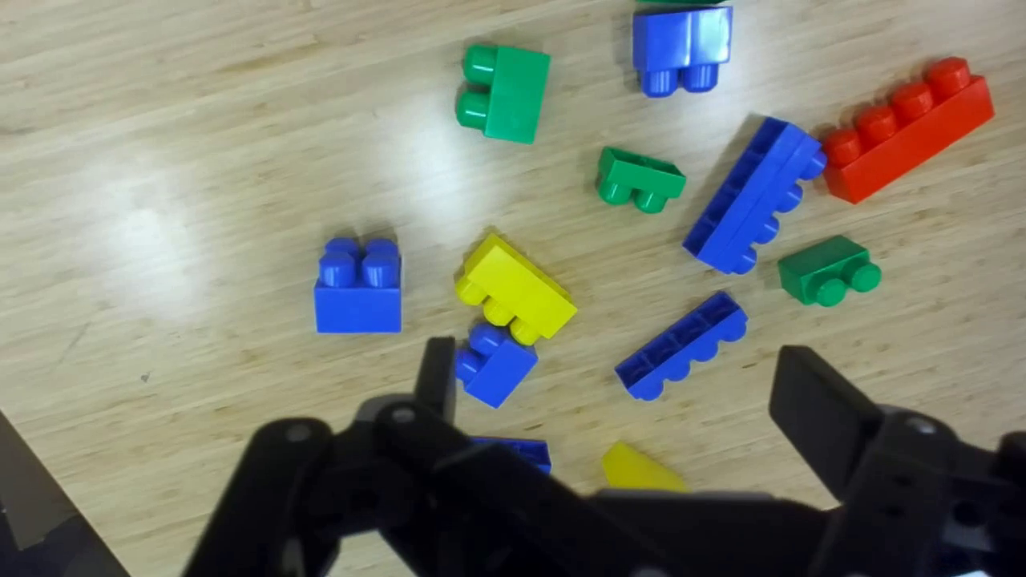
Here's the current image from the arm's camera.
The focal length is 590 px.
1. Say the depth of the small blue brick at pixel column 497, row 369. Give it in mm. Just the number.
521
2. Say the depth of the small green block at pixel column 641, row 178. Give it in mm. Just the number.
460
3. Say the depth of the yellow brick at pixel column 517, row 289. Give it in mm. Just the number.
489
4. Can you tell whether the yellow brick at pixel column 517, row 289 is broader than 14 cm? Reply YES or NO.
NO
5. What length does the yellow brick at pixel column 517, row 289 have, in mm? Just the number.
103
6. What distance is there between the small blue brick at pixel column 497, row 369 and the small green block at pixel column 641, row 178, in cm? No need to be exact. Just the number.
20
